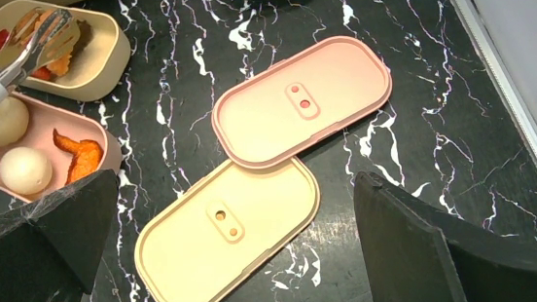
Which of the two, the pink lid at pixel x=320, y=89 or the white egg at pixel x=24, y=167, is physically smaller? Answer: white egg
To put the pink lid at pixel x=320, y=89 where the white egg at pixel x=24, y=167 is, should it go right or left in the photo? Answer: left
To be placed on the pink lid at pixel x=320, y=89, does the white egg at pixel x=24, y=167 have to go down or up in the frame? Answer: up
